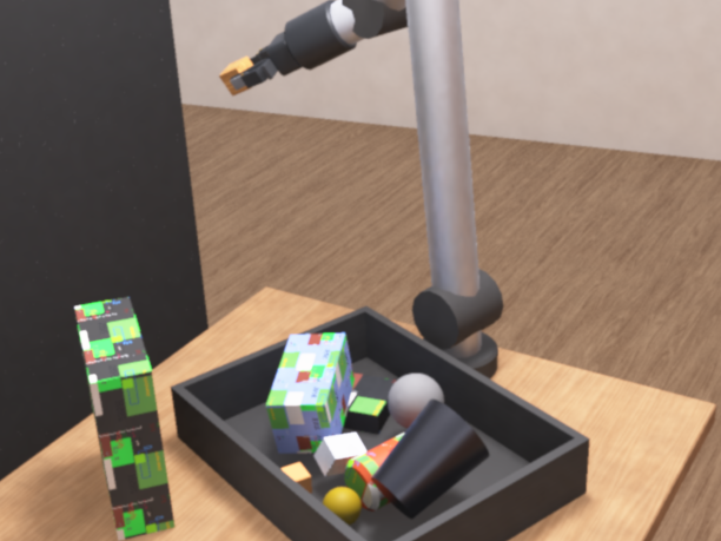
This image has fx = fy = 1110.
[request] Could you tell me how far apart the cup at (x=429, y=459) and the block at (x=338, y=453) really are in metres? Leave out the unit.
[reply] 0.13
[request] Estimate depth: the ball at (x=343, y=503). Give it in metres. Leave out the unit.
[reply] 1.19
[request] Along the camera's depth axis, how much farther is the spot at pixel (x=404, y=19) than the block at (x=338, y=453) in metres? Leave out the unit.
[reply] 0.25
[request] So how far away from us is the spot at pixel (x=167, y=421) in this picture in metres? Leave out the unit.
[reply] 1.41
